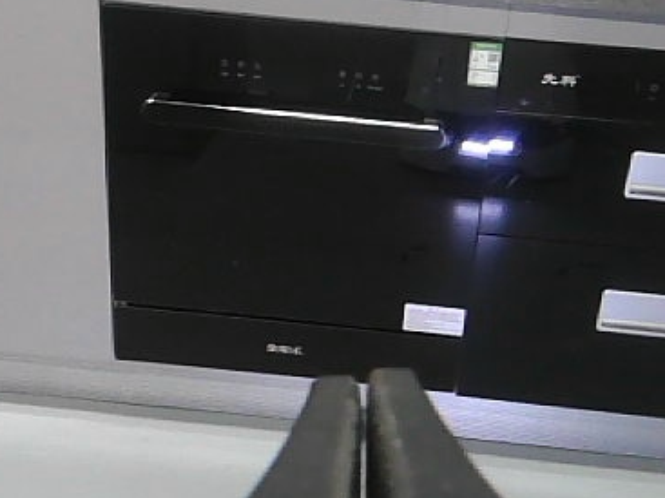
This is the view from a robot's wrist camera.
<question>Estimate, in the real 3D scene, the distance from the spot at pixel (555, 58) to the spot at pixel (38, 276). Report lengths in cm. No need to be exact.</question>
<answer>~90 cm</answer>
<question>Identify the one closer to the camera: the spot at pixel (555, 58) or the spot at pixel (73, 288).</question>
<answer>the spot at pixel (555, 58)</answer>
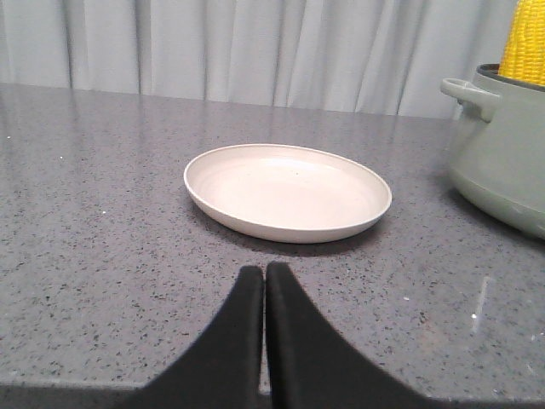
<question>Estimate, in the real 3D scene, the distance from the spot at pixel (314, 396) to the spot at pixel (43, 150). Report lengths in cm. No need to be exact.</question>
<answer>~52 cm</answer>
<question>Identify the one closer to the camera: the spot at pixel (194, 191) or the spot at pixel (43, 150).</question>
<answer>the spot at pixel (194, 191)</answer>
